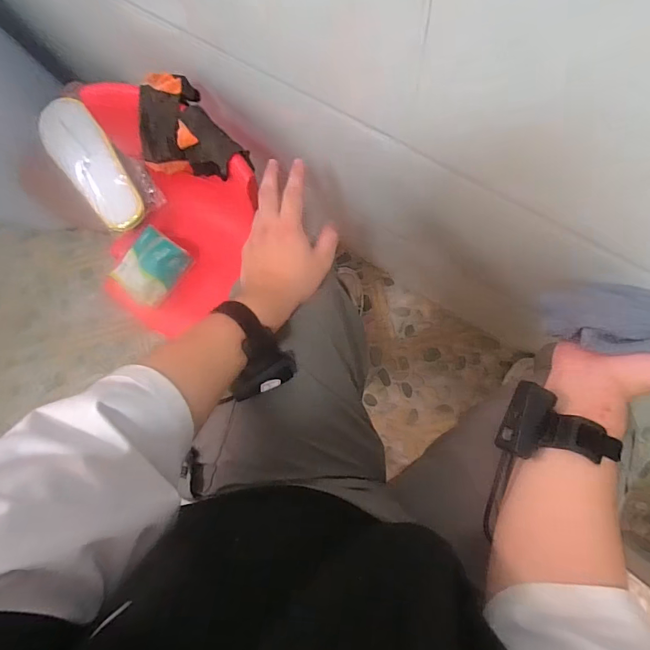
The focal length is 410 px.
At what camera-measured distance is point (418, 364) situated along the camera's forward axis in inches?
38.22

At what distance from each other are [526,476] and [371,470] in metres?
0.216

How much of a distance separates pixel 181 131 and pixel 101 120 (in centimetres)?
16.9

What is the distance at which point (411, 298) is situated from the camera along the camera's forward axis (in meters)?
1.005

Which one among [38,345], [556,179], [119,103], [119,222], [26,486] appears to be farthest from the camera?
[38,345]

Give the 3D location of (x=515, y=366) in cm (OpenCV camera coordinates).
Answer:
(44.0, 9.6, 94.0)

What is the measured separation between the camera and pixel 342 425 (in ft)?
1.684

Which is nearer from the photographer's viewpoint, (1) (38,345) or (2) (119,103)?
(2) (119,103)

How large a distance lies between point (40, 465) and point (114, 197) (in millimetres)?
619

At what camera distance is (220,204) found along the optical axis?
2.485 feet

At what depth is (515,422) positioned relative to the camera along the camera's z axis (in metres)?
0.393

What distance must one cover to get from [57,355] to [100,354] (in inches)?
4.32

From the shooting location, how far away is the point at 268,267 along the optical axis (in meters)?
0.434

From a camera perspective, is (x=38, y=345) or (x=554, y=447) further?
(x=38, y=345)

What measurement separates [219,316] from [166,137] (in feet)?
1.028

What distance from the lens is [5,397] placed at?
1.019m

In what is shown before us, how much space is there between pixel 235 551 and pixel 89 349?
0.827 m

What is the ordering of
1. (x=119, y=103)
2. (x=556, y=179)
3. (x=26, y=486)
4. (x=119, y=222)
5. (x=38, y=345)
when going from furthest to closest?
(x=38, y=345) > (x=119, y=222) > (x=119, y=103) > (x=556, y=179) > (x=26, y=486)

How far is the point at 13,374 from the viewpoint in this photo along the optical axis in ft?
3.397

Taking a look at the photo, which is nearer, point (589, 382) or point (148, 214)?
point (589, 382)

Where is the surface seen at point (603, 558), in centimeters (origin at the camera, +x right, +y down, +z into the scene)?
(23.7, 19.8, 34.6)

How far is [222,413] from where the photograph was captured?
0.477m

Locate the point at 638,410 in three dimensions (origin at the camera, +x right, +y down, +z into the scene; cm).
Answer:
(68.2, 18.6, 88.6)
